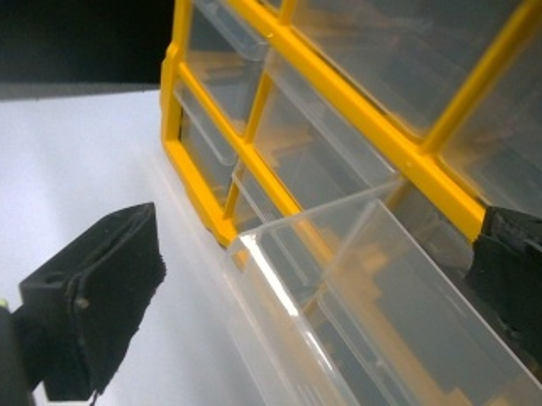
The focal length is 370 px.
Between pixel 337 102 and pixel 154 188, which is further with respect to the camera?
pixel 154 188

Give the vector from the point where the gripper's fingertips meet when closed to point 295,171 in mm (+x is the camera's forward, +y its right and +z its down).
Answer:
(137, 5, -30)

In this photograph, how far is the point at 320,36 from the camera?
0.20 m

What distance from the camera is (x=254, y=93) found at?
0.853 feet

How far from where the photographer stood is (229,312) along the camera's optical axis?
32.0 cm

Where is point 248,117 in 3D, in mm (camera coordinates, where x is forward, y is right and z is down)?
(277, -17, -64)

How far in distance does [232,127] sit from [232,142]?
0.01 meters

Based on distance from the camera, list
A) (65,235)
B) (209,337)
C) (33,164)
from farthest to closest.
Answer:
(33,164), (65,235), (209,337)

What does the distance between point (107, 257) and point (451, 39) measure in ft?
0.49

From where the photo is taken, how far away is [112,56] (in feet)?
1.51

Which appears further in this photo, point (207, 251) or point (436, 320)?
point (207, 251)

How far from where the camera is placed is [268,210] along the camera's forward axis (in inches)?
10.79

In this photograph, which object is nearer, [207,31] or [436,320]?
[436,320]

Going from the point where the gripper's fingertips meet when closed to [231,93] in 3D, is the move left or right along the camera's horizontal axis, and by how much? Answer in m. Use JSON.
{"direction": "left", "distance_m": 0.042}

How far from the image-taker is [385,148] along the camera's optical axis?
17.7 centimetres

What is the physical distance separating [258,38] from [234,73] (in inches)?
1.84

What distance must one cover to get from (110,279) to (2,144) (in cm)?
39.6

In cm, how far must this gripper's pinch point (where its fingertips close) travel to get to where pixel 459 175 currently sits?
8.7

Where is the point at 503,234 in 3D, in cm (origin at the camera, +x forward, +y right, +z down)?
(8.0, 5.2, 0.7)

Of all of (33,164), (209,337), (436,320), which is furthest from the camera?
(33,164)

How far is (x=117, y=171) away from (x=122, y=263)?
1.130ft

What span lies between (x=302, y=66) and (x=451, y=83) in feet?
0.29

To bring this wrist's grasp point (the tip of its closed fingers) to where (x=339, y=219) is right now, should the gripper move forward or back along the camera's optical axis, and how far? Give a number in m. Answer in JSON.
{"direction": "forward", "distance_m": 0.061}

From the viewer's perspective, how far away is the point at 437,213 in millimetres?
165

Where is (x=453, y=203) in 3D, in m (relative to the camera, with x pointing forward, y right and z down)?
(0.157, 0.079, 0.000)

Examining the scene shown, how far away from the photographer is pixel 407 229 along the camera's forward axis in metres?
0.18

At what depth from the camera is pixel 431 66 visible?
0.514 ft
